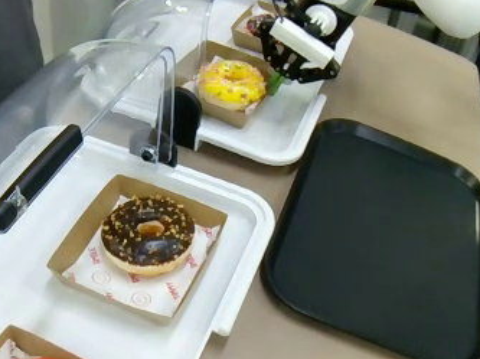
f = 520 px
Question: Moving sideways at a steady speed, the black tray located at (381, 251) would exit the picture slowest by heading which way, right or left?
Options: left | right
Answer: left

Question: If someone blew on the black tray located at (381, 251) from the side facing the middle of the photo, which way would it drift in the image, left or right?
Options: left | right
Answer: right

